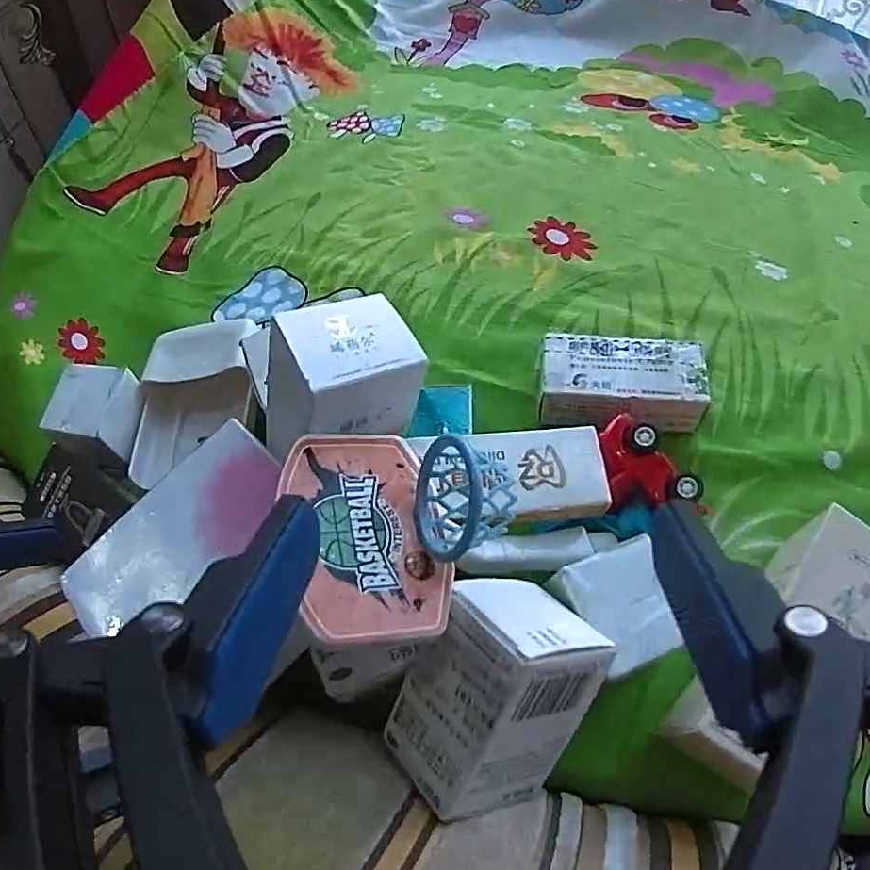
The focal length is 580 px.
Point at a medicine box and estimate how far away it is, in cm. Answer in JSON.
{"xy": [625, 381], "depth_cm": 23.9}
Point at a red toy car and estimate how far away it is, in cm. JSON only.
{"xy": [639, 461], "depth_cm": 20.9}
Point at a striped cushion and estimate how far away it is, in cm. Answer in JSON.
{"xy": [328, 819], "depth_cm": 12.3}
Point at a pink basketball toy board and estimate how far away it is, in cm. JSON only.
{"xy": [375, 546], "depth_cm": 15.1}
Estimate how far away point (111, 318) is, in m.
0.296
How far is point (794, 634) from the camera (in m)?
0.069
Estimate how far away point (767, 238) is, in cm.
33.0
